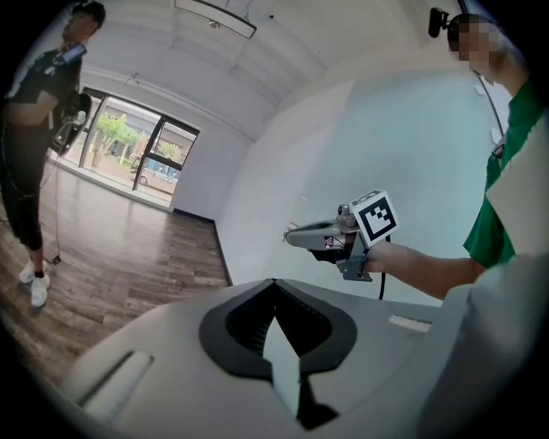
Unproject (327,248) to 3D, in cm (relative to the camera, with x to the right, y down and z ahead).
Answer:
(8.9, 5.5, 21.0)

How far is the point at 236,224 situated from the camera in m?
1.671

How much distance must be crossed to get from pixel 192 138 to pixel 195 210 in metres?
1.519

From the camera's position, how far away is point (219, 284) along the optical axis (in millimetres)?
1312

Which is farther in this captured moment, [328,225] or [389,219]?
[328,225]

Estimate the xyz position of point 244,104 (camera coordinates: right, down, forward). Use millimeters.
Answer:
(-623, -2229, 2061)

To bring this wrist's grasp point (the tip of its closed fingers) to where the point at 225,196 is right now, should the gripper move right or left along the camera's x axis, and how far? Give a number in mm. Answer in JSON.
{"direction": "left", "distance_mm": 1080}

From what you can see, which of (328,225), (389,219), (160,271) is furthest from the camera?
(160,271)

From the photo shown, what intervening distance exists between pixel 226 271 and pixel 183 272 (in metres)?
0.511

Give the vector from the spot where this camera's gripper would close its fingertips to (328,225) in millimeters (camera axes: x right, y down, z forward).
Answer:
(95, -35, 128)

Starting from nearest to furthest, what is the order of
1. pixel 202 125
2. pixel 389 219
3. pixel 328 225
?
pixel 389 219 → pixel 328 225 → pixel 202 125

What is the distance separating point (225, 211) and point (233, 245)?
3.413ft

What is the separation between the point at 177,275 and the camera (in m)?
1.091

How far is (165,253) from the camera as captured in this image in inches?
49.76

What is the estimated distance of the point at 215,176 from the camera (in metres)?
2.448

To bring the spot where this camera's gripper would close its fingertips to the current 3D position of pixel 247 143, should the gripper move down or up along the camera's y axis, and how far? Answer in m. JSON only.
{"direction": "up", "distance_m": 1.591}

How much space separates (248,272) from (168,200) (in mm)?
2566

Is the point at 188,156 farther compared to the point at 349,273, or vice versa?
the point at 188,156

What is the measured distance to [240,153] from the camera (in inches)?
98.63

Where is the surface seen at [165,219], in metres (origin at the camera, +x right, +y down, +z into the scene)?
(-1.966, 0.052, 1.925)

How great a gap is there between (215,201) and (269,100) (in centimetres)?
246.8

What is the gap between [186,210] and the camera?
2.398 meters

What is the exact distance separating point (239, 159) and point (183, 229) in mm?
1745

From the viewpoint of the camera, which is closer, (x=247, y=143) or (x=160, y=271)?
(x=160, y=271)

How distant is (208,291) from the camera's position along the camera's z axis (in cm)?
114.2

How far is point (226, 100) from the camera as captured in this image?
1908mm

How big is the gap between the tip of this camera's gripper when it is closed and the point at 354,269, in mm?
176
